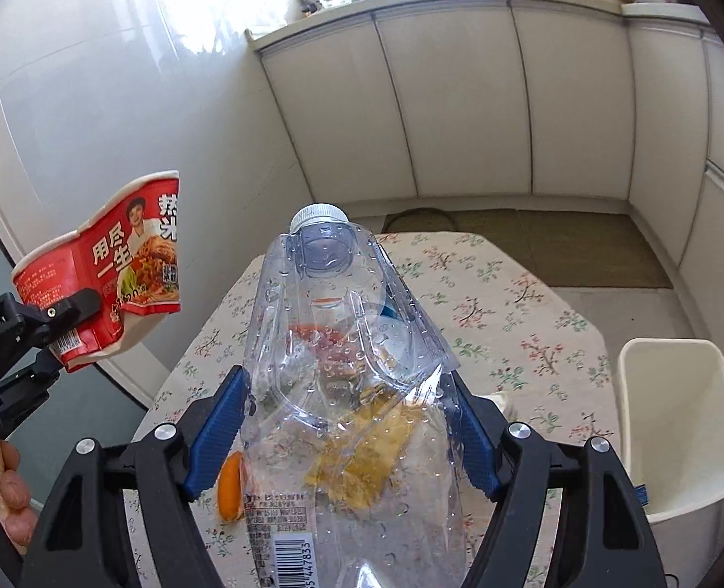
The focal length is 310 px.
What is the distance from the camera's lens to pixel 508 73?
0.622 meters

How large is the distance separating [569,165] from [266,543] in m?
1.090

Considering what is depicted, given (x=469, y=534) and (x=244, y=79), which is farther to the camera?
(x=244, y=79)

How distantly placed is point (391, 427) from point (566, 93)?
39.46 inches

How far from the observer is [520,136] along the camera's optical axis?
74.8 centimetres

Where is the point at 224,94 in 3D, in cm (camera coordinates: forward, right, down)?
(64.3, -36.9, -55.0)

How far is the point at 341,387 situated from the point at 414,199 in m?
1.025

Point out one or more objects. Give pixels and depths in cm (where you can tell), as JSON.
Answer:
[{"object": "orange peel", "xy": [230, 484], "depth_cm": 25.0}, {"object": "white trash bin", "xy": [675, 420]}, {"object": "brown mat", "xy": [521, 238], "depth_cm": 84.6}, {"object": "table", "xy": [521, 302], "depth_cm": 36.9}, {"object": "crushed clear plastic bottle", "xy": [348, 376]}]

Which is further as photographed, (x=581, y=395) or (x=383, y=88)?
(x=383, y=88)

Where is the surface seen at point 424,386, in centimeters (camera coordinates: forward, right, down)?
(9.4, 2.0, 3.0)

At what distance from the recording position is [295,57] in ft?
2.398

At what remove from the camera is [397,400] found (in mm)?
92

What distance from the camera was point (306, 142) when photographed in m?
0.955

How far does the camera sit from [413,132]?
0.845 metres

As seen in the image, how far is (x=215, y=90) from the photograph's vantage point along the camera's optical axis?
61.2 centimetres

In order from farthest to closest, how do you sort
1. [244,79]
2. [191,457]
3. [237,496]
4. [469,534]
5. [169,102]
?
[244,79], [169,102], [237,496], [469,534], [191,457]

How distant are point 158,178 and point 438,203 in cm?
99.6

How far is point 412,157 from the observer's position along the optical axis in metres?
0.908
